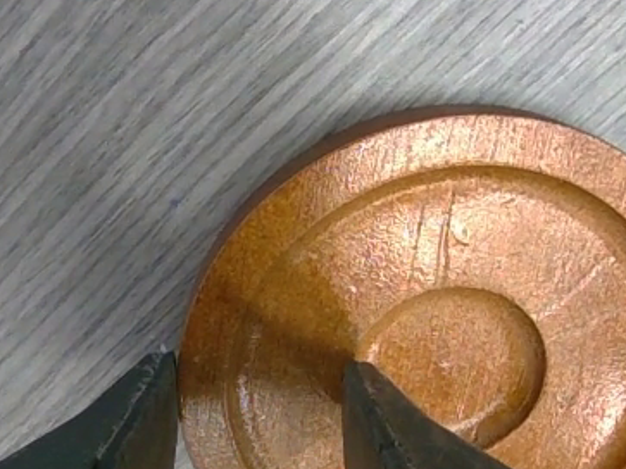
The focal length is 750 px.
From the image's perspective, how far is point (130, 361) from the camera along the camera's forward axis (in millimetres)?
151

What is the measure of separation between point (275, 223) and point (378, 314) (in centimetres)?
2.8

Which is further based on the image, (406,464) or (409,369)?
(409,369)

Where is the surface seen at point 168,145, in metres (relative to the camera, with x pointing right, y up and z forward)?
(-0.027, 0.016, 0.138)

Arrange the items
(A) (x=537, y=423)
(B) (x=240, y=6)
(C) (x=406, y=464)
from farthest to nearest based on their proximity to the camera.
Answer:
(A) (x=537, y=423) > (B) (x=240, y=6) > (C) (x=406, y=464)

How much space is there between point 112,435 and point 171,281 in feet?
0.170

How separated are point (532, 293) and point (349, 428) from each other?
45 millimetres

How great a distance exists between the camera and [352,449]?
125mm

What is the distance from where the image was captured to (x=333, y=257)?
13.9cm

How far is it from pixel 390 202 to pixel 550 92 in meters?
0.038

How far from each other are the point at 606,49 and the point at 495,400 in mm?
72

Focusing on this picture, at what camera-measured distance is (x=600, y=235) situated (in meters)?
0.144

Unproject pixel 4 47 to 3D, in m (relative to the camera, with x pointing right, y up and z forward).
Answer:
(-0.054, 0.033, 0.129)

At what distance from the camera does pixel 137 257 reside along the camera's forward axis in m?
0.144

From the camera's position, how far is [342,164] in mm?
131

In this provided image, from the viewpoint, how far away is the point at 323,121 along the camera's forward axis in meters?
0.140

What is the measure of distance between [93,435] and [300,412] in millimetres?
58

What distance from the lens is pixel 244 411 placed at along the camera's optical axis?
14.5 centimetres

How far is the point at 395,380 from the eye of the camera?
151 mm

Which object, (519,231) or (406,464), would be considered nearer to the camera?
(406,464)

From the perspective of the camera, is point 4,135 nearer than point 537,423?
Yes

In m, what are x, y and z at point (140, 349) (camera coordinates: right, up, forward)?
(-0.036, -0.024, 0.150)

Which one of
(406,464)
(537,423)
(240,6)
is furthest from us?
(537,423)
